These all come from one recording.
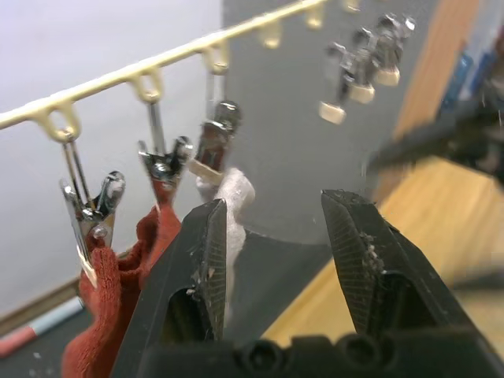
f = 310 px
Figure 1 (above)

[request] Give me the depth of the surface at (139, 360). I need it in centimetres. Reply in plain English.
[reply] In camera coordinates, the surface at (139, 360) has a depth of 6.0 cm.
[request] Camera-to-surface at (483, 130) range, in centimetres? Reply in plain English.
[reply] Judging by eye, the surface at (483, 130) is 16.4 cm from the camera.
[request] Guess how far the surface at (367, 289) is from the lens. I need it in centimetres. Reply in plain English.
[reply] The surface at (367, 289) has a depth from the camera of 6.8 cm.
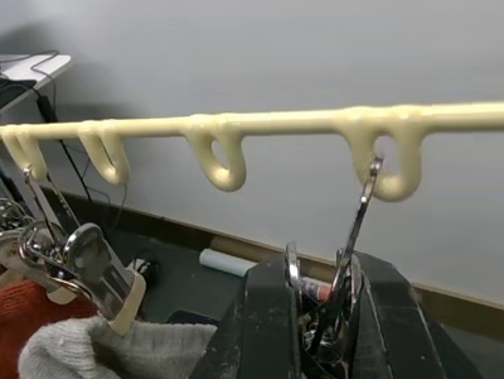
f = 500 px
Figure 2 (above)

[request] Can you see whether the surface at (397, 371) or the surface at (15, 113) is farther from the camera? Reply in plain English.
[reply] Checking the surface at (397, 371) against the surface at (15, 113), the farther from the camera turns out to be the surface at (15, 113).
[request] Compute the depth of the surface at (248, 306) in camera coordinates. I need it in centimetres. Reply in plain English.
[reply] Relative to the camera, the surface at (248, 306) sits at a depth of 7.5 cm.
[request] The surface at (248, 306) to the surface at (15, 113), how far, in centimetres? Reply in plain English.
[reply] The direct distance between the surface at (248, 306) and the surface at (15, 113) works out to 117.0 cm.
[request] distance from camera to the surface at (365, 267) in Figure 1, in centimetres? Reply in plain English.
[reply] The image puts the surface at (365, 267) in Figure 1 at a depth of 6.9 cm.
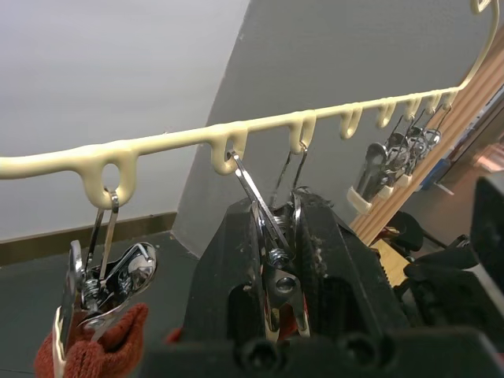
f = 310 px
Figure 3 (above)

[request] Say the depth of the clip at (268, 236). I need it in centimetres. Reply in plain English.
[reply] Judging by eye, the clip at (268, 236) is 9.3 cm from the camera.
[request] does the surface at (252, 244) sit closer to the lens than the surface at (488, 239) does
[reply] yes
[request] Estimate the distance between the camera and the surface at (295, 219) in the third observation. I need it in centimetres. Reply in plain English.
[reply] The surface at (295, 219) in the third observation sits 9.1 cm from the camera.
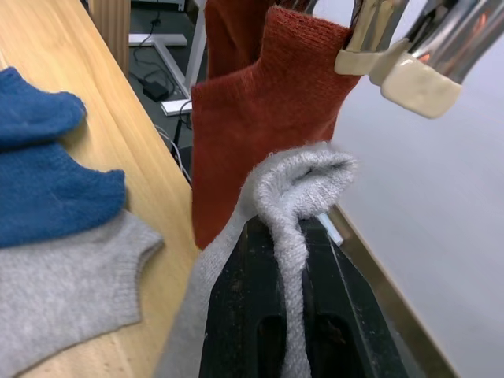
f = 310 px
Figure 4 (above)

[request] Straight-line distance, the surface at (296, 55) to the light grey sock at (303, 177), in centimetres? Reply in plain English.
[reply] The surface at (296, 55) and the light grey sock at (303, 177) are 5.2 cm apart.
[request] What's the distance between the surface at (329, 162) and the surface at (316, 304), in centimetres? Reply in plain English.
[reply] distance from the surface at (329, 162) to the surface at (316, 304) is roughly 4.1 cm
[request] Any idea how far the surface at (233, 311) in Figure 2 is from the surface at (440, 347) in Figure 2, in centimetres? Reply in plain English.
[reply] The straight-line distance between the surface at (233, 311) in Figure 2 and the surface at (440, 347) in Figure 2 is 3.1 cm.
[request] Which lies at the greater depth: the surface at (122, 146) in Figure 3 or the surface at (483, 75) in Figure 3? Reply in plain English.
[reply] Of the two, the surface at (122, 146) in Figure 3 and the surface at (483, 75) in Figure 3, the farther is the surface at (483, 75) in Figure 3.
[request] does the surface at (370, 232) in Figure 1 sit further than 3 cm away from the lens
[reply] yes
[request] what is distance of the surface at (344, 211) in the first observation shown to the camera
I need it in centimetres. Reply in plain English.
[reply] The scene depth at the surface at (344, 211) in the first observation shown is 8.4 cm.
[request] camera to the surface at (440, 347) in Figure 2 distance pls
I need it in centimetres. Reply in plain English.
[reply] In camera coordinates, the surface at (440, 347) in Figure 2 has a depth of 6.7 cm.
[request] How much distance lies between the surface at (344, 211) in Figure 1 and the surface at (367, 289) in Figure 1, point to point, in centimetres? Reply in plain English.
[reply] The vector from the surface at (344, 211) in Figure 1 to the surface at (367, 289) in Figure 1 has a length of 2.3 cm.
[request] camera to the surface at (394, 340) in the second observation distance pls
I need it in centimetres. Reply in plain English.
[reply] Along the camera's viewing axis, the surface at (394, 340) in the second observation is 6.8 cm out.
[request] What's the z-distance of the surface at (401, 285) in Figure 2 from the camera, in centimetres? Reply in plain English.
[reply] In camera coordinates, the surface at (401, 285) in Figure 2 has a depth of 8.0 cm.
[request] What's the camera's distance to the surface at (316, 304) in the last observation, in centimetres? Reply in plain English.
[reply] The distance between the lens and the surface at (316, 304) in the last observation is 5.9 cm.
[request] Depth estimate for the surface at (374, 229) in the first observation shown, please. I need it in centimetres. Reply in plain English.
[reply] Along the camera's viewing axis, the surface at (374, 229) in the first observation shown is 7.4 cm out.
